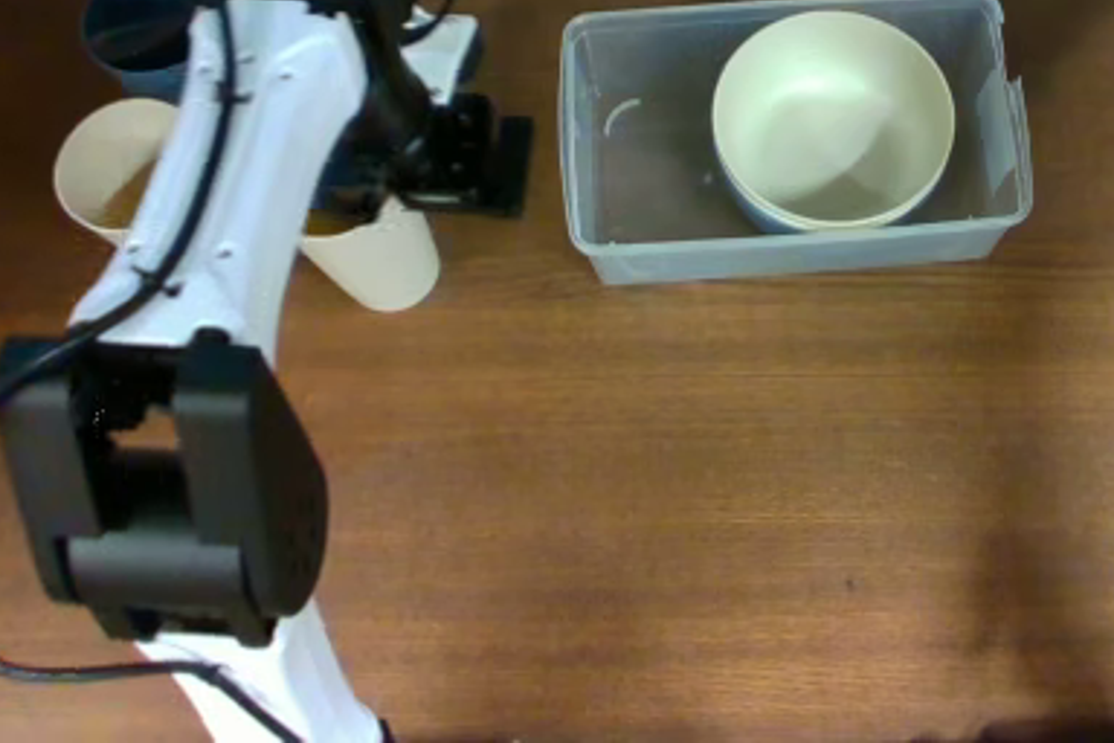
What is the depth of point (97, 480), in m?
0.498
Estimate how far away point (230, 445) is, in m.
0.458
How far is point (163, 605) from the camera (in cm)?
49.4
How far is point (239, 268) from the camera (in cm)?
49.2
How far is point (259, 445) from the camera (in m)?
0.466
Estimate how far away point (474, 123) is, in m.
0.762
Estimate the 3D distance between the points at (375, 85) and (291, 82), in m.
0.116
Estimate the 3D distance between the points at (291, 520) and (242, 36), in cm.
20.5
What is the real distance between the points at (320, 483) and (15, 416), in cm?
11.8
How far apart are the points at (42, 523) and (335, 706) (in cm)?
20.9
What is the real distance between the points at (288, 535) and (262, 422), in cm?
5.6
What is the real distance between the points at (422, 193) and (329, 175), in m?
0.057
